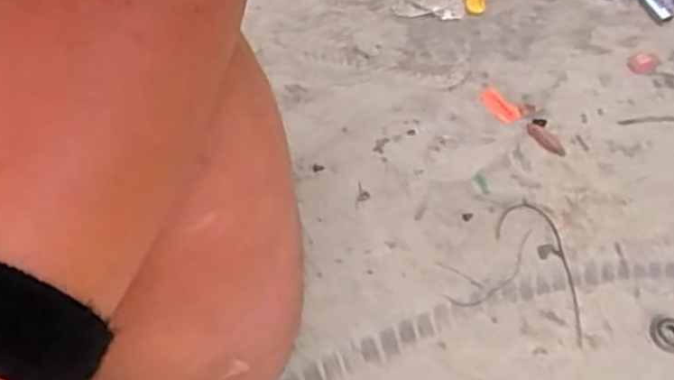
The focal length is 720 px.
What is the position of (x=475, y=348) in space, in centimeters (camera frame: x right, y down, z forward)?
(13.3, 15.6, 79.1)

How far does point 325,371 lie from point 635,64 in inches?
22.64

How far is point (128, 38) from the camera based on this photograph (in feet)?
0.516

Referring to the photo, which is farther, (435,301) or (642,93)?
(642,93)

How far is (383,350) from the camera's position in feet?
2.532

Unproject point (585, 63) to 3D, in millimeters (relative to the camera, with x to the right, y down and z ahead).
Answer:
(310, -167, 990)

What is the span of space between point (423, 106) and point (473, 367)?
1.013 feet

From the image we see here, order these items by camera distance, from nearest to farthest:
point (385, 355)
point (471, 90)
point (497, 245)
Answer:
1. point (385, 355)
2. point (497, 245)
3. point (471, 90)

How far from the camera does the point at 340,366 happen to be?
2.482 feet

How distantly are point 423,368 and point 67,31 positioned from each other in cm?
67.2

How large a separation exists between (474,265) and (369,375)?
17.1 cm

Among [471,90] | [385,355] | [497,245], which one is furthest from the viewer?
[471,90]

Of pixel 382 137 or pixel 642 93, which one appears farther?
pixel 642 93

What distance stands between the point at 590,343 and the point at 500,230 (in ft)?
0.458

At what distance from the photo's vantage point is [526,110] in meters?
0.934

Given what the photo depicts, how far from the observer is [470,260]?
835 mm

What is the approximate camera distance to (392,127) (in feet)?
2.958

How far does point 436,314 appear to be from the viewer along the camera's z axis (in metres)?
0.796

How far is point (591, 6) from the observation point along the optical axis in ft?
3.359

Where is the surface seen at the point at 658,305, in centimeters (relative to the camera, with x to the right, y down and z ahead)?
(32.7, 11.5, 85.4)

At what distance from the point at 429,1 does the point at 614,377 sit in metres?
0.499

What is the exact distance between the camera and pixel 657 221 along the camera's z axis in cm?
90.7
